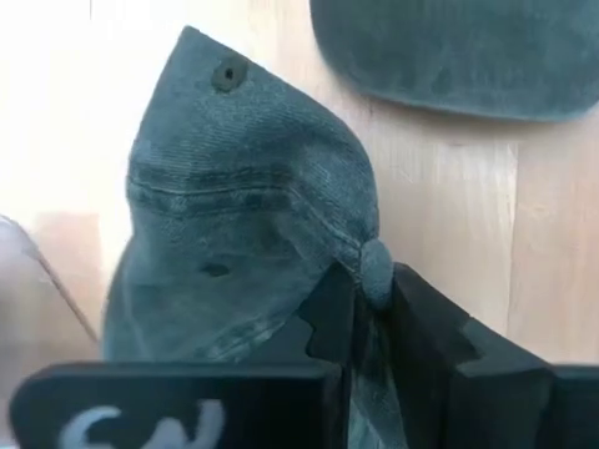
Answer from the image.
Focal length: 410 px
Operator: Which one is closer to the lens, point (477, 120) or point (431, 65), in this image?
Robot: Point (431, 65), I think.
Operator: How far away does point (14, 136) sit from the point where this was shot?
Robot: Estimated at 10.4 in.
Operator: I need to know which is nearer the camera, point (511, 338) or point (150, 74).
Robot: That's point (511, 338).
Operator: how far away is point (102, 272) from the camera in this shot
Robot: It's about 10.0 in away.
